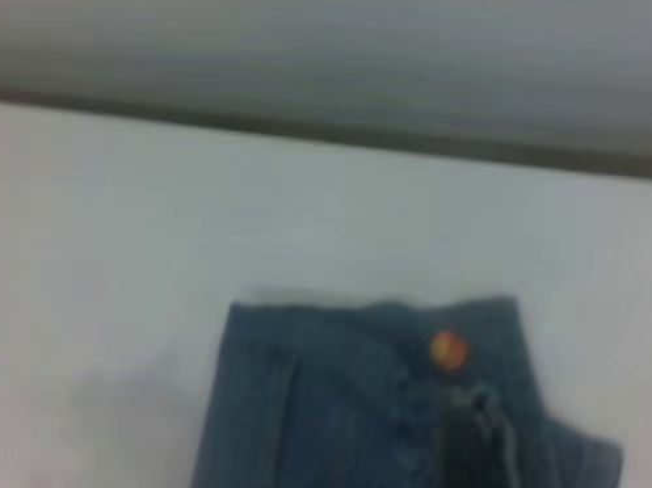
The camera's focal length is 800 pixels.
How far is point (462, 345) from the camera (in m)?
0.580
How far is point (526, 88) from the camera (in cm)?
66.9
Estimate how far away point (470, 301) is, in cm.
61.1
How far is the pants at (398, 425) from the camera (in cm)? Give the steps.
Physical size ≈ 25.5 cm
Edges: (205, 425), (567, 425)
Apparent size = 567 - 205 = 362 px
Depth = focal length · physical size / apparent size = 800 · 25.5 / 362 = 56.4 cm
